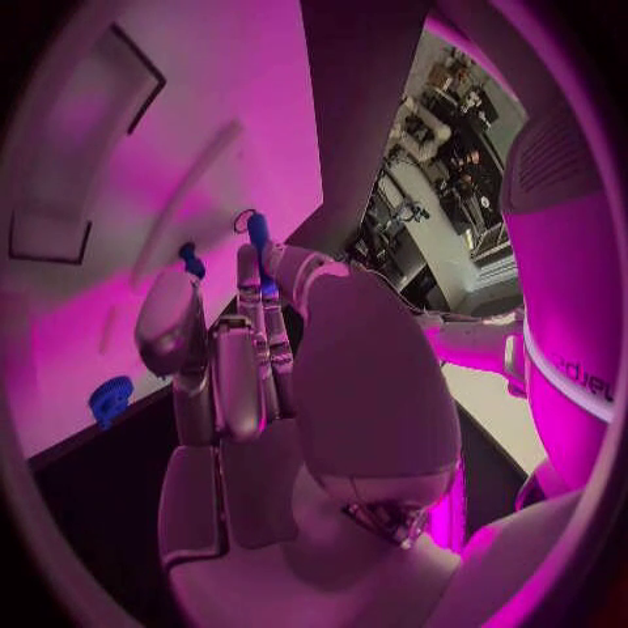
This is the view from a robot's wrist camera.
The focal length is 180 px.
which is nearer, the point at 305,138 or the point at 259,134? the point at 259,134
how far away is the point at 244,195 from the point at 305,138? 0.060 m
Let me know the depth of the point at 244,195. 0.113 m
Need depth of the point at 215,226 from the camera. 0.112 m
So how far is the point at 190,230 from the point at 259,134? 0.066 m
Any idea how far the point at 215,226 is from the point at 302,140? 0.086 m
